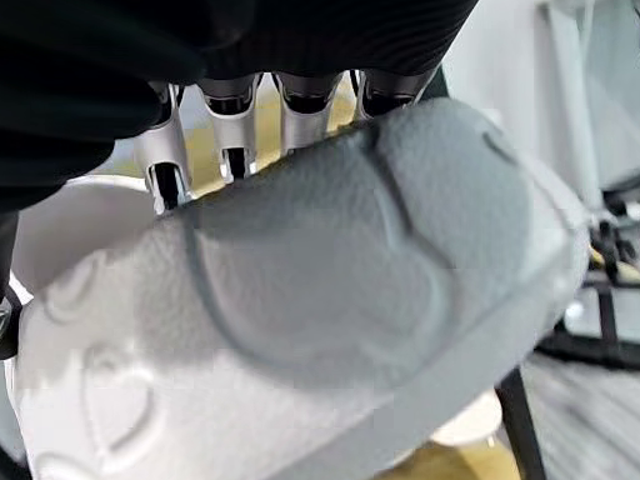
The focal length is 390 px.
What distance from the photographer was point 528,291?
7.7 centimetres

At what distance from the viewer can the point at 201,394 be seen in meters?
0.07

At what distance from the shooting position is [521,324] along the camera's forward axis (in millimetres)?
78

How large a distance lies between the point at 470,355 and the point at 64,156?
77mm

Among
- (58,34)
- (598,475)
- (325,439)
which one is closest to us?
(58,34)

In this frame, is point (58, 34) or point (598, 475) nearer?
point (58, 34)

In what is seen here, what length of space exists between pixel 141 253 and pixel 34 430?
47 mm

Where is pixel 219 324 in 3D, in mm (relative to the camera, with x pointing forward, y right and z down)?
(73, -19, 16)

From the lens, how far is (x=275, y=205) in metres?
0.08

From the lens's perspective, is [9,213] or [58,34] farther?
[9,213]

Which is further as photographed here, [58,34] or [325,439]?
[325,439]

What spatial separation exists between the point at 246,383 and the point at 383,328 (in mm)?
27

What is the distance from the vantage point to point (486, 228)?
78 millimetres

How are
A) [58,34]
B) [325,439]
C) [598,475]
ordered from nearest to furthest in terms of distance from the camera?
1. [58,34]
2. [325,439]
3. [598,475]

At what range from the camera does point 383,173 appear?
0.266 ft

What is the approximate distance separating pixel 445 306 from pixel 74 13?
0.228 ft

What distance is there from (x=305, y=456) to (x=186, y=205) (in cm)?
5.6

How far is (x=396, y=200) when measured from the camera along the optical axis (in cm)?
8.0

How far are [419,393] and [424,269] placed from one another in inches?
0.88

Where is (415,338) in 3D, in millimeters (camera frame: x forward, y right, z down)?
(71, 17, 17)

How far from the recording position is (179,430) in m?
0.07

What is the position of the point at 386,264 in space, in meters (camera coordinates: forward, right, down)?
(0.076, 0.012, 0.005)

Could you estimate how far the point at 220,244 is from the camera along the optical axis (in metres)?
0.08
